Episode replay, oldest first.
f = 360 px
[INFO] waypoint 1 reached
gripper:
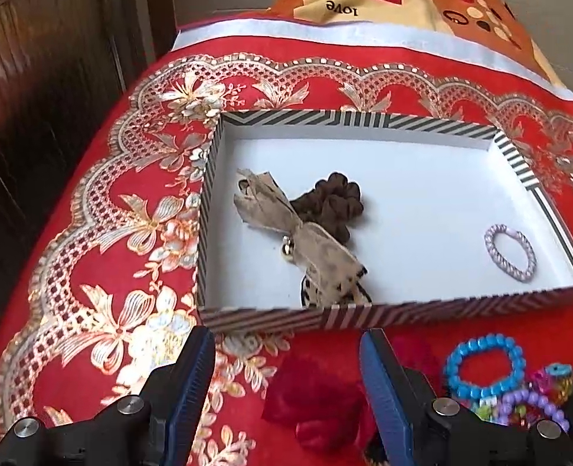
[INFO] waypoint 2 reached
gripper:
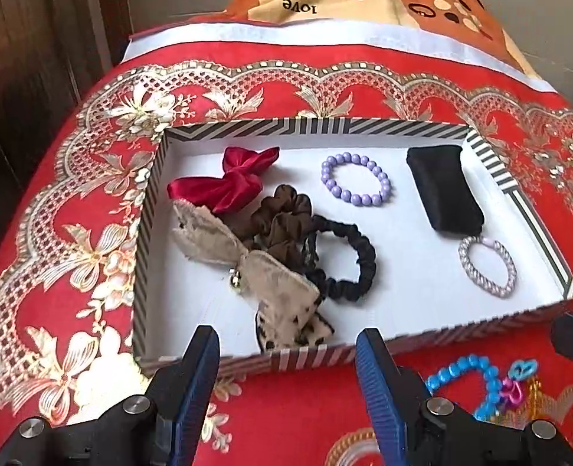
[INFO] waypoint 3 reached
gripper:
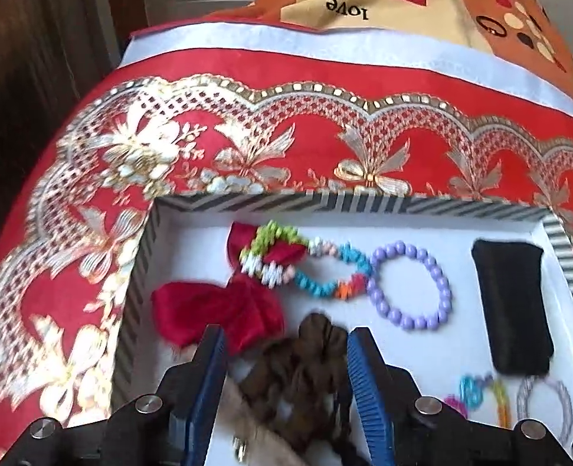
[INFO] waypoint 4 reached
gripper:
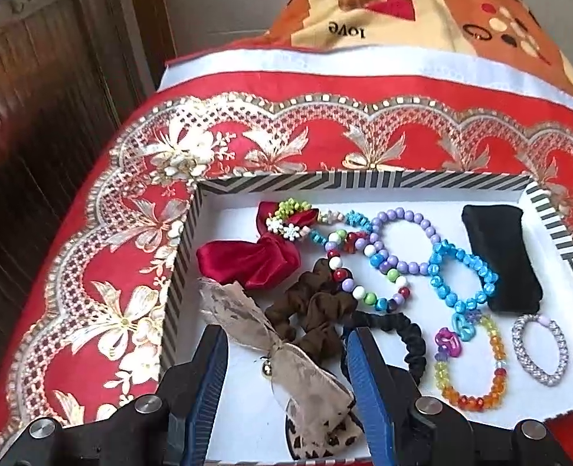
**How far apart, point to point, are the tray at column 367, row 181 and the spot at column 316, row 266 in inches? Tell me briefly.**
~4.0 in

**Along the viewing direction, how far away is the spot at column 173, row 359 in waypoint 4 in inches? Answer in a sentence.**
It's roughly 8.5 in from the lens.

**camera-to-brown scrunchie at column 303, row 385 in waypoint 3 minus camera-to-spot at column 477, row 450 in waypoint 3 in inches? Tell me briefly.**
by 4.7 in

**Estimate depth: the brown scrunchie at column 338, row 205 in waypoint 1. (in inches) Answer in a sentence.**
I'd estimate 11.6 in.

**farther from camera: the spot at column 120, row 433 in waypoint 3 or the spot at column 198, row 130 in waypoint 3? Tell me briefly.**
The spot at column 198, row 130 in waypoint 3.

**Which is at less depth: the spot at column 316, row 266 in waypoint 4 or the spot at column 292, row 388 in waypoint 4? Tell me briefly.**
The spot at column 292, row 388 in waypoint 4, I think.

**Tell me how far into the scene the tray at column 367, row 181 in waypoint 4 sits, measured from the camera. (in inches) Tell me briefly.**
Maybe 12.4 in.

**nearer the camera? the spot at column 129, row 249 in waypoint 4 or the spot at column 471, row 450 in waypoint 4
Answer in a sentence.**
The spot at column 471, row 450 in waypoint 4 is closest.

